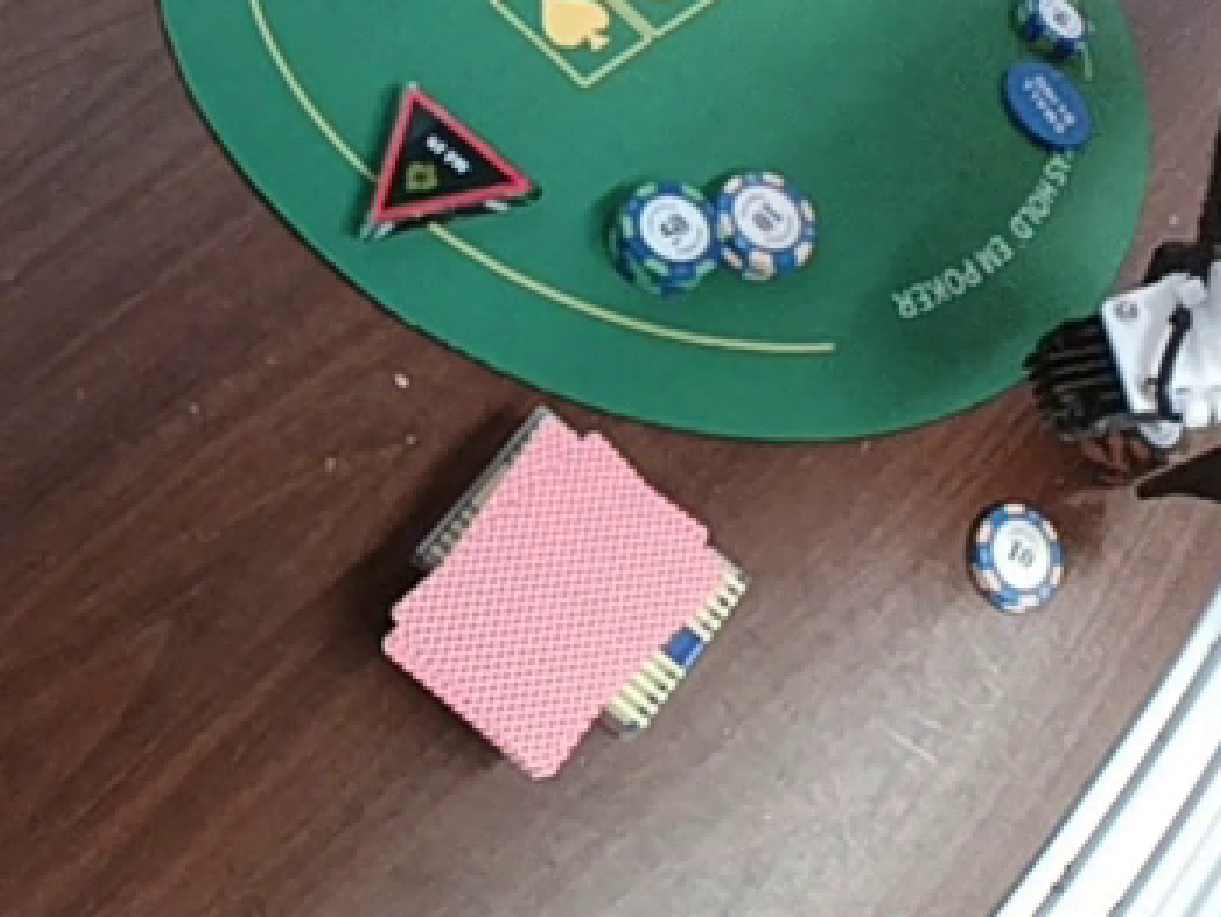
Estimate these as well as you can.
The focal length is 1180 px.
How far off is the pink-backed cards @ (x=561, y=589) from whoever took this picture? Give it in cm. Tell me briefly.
35.4 centimetres.
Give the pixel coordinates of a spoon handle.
No spoon handle in view, so I can't say.
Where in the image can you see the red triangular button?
(x=442, y=162)
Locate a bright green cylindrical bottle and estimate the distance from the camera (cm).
I can't tell, because I don't see any bright green cylindrical bottle.
